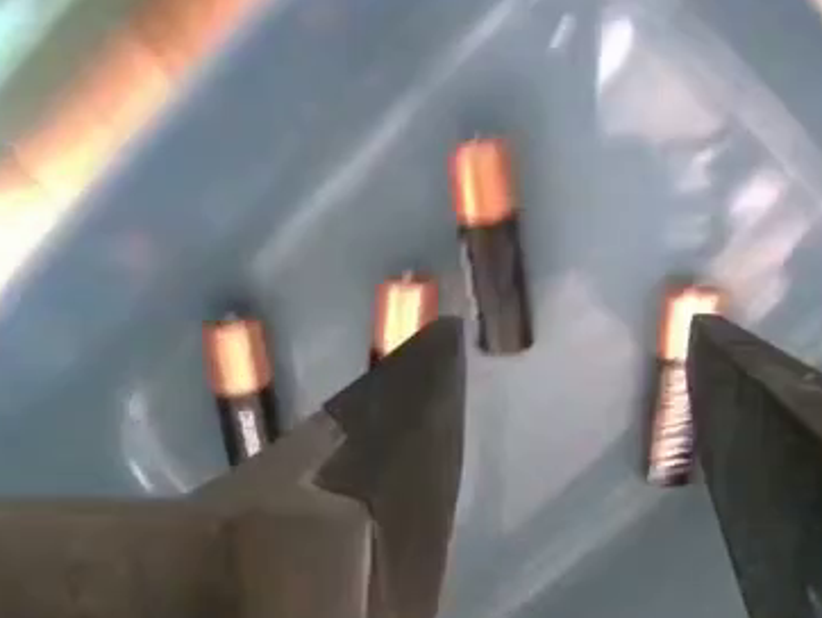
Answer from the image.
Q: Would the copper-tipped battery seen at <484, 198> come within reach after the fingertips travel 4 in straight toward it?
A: yes
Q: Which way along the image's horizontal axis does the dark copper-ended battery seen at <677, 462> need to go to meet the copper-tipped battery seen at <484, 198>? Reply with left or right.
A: left
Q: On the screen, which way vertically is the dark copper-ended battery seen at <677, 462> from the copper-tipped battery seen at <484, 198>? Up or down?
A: down
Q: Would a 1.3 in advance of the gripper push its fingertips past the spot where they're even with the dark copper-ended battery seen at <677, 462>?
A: no
